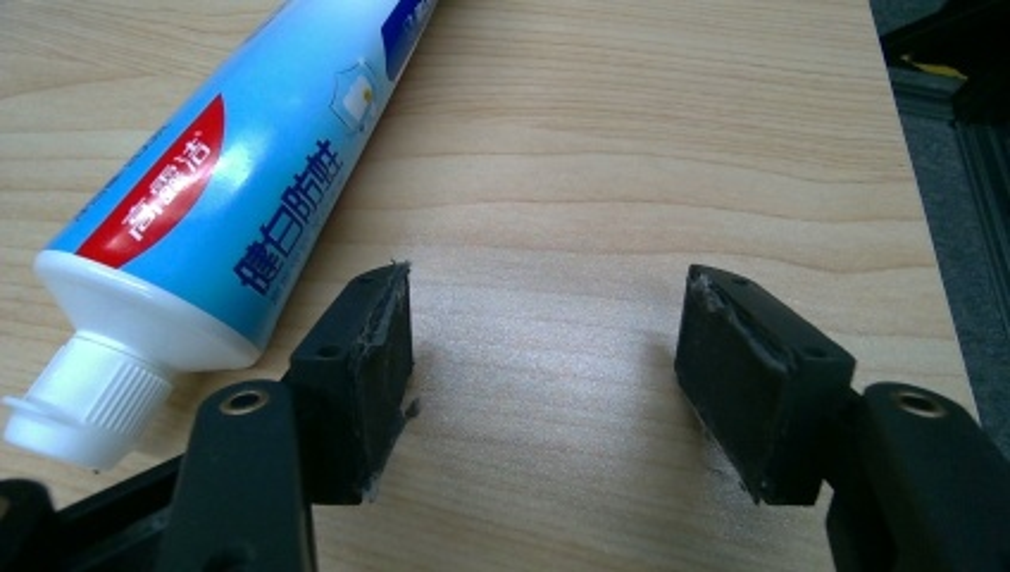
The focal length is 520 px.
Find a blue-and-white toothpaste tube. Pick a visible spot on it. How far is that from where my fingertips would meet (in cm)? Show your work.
Where the fingertips would meet: pixel (545, 316), depth ≈ 11.2 cm
Blue-and-white toothpaste tube: pixel (170, 268), depth ≈ 7.9 cm
Forward = object depth - fingertip depth = 7.9 - 11.2 = -3.3 cm
Right of the fingertips ≈ -6.0 cm
Down from the fingertips ≈ -0.9 cm
Straight-line distance = √(forward² + right² + down²) = √((-3.3)² + (-6.0)² + (-0.9)²) = 6.9 cm
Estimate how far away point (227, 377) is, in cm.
10.7
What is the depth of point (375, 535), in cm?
9.3
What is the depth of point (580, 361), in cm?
10.9
